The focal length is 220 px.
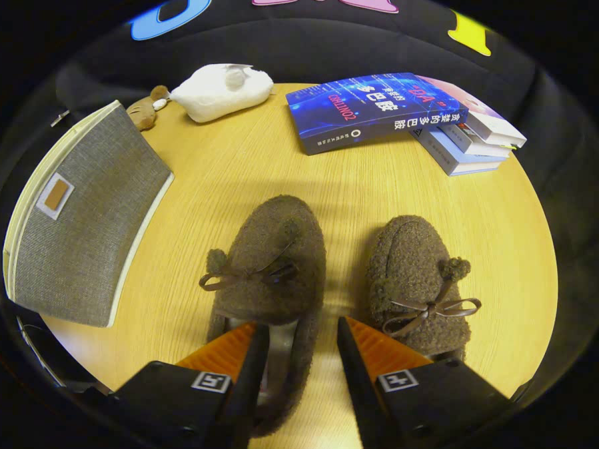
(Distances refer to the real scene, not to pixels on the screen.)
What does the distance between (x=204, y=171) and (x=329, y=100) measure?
0.735ft

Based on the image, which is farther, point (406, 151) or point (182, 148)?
point (182, 148)

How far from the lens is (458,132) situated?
0.777 feet

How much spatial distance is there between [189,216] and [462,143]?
15.91 inches

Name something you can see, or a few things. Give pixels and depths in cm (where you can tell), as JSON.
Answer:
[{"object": "round wooden table", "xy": [207, 188], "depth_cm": 27.5}, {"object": "white plush", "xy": [220, 90], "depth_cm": 28.9}, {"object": "grey fabric storage box", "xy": [87, 222]}, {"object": "small brown toy", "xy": [144, 112]}]

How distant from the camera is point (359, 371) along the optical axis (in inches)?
2.85

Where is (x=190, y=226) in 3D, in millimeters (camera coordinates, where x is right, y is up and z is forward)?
(-134, -1, 247)

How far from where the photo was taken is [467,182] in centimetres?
25.6

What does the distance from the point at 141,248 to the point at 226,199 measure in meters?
0.142

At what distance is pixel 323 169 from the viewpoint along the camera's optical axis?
274 mm

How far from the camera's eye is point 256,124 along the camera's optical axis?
343 millimetres

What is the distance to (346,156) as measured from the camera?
0.935 feet

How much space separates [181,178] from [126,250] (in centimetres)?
14.5

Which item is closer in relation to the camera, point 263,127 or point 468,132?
point 468,132

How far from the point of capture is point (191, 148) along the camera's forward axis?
32.6cm

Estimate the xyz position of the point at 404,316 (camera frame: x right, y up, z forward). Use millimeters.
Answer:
(67, -67, 117)

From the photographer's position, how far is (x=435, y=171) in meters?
0.268

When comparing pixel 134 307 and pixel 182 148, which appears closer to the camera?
pixel 134 307
